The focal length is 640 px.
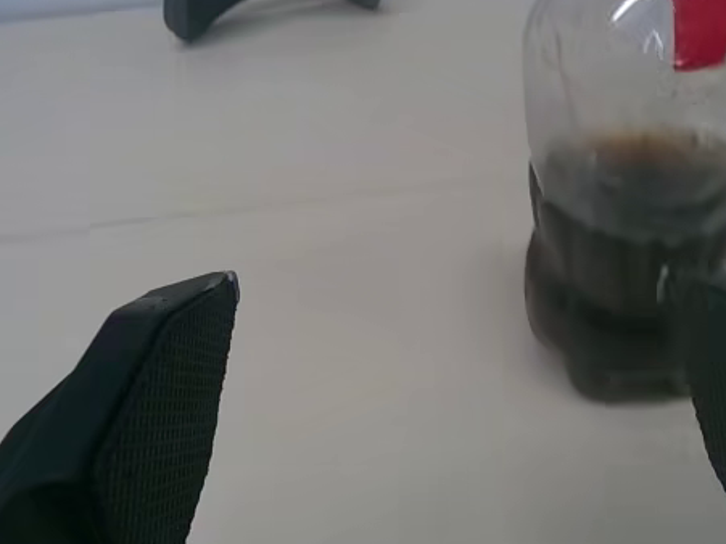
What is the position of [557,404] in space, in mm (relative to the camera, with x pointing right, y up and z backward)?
(60, -41, -194)

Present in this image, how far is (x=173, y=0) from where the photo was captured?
47.3 cm

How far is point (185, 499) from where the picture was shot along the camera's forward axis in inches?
3.13

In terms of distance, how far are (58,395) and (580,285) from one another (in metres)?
0.153

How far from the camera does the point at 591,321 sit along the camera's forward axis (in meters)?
0.188

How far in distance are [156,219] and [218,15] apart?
0.266 metres

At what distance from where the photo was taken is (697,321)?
3.55 inches

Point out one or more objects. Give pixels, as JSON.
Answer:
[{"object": "bottle", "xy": [657, 153]}, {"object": "drink", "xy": [635, 259]}]

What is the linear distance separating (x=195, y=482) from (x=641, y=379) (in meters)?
0.146

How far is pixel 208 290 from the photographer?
0.087 metres

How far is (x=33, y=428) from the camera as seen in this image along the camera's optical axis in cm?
6.4

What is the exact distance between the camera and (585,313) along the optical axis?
0.188 metres

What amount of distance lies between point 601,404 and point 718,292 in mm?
114

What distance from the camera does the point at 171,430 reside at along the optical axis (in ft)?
0.245

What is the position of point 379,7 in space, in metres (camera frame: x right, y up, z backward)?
(0.013, 0.219, -0.515)
